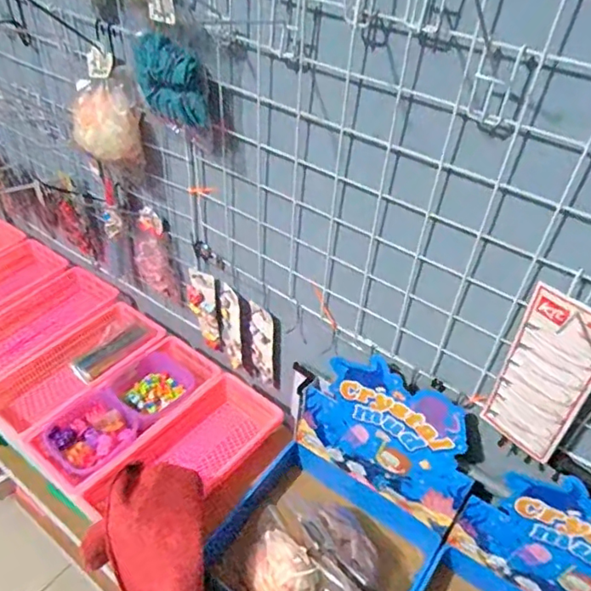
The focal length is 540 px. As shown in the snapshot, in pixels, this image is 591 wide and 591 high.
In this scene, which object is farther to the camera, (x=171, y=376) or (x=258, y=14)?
(x=171, y=376)

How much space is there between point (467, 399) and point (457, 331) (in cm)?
9.9

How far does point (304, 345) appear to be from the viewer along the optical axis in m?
0.80

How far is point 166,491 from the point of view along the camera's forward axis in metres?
0.64

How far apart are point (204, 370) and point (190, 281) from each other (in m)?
0.16

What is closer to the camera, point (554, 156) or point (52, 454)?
point (554, 156)

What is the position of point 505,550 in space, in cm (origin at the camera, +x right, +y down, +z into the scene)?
(25.9, 31.5, 66.9)

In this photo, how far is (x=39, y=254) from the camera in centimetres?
114.3

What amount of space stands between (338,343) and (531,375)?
0.862 ft

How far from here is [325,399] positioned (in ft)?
2.51

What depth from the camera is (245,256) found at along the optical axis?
79.6 cm

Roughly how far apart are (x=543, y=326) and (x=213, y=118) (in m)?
0.44

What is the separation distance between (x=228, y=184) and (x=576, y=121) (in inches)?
16.80

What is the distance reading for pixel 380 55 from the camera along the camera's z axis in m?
0.52

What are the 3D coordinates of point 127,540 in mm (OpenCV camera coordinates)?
(-189, 274, 596)

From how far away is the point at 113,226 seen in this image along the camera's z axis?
36.32 inches

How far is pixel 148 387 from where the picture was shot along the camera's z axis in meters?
0.92

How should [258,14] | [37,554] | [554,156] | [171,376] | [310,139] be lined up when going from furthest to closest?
1. [37,554]
2. [171,376]
3. [310,139]
4. [258,14]
5. [554,156]

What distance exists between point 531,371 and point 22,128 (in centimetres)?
93.5

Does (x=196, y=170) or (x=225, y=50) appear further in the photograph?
(x=196, y=170)

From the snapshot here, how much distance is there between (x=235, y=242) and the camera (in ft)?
2.58

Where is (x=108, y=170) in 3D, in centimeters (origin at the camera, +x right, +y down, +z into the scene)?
(-30.2, -20.1, 87.3)

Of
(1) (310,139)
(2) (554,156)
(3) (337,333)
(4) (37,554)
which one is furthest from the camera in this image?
(4) (37,554)
